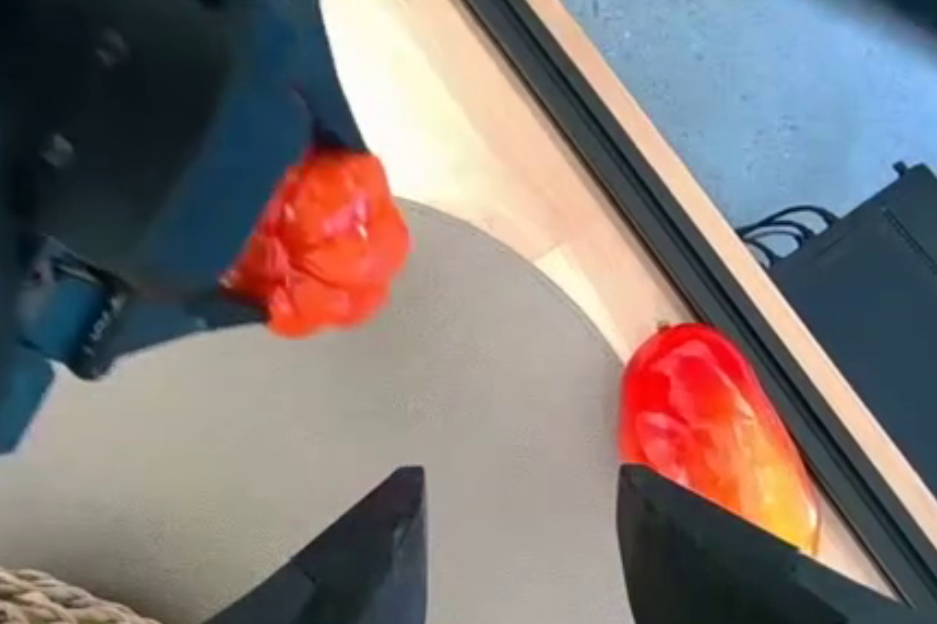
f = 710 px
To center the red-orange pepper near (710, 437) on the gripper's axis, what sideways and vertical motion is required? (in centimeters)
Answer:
Go 8.5 centimetres right and 5.8 centimetres down.
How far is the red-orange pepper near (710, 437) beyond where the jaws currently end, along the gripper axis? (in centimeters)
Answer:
14.4 centimetres.
